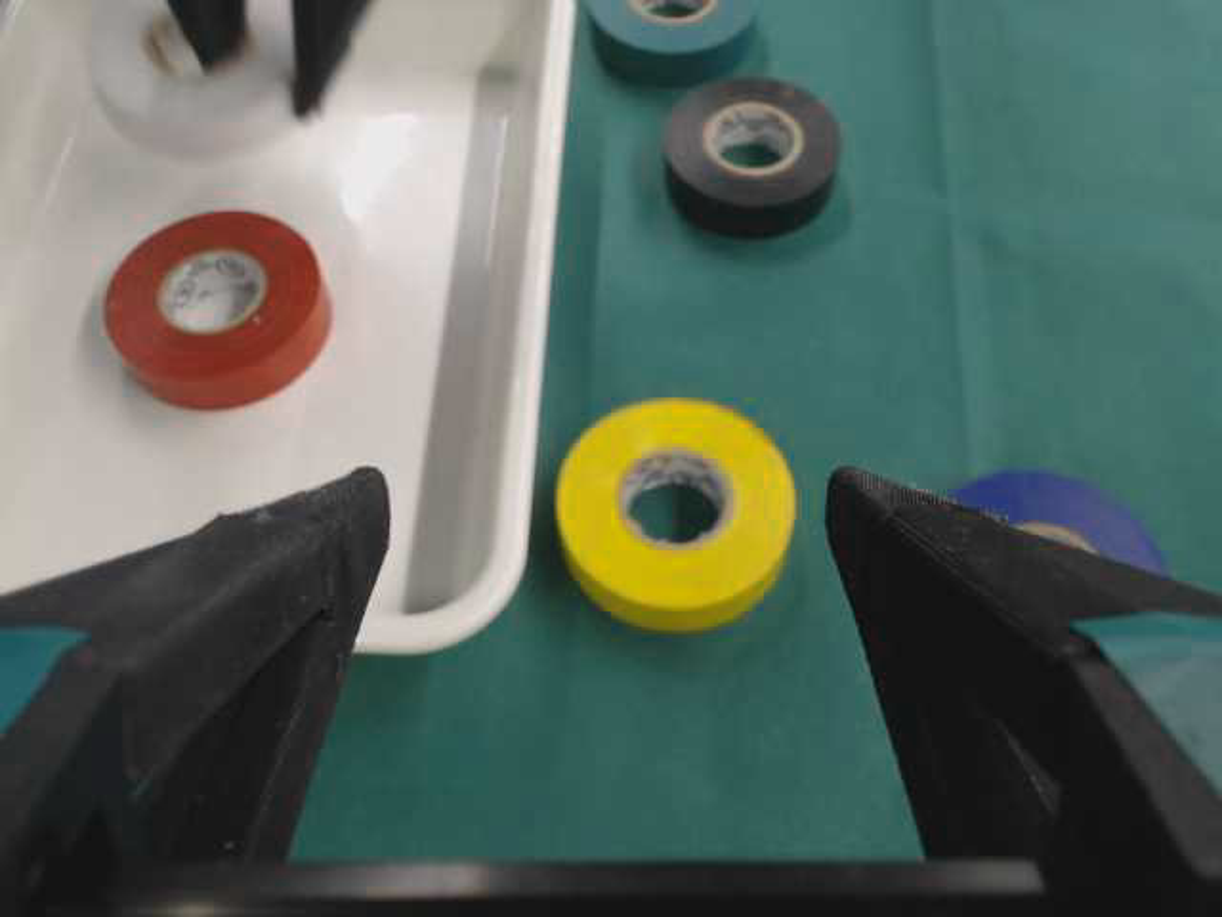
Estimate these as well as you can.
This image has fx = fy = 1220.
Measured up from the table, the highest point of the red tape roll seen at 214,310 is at 1.0 inches.
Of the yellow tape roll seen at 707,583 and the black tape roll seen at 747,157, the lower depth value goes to the yellow tape roll.
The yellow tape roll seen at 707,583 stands 0.7 inches high.
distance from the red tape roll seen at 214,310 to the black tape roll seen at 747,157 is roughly 8.3 inches
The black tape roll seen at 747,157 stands 0.7 inches high.
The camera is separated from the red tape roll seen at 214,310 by 17.2 inches.
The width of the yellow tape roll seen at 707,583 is 2.9 inches.
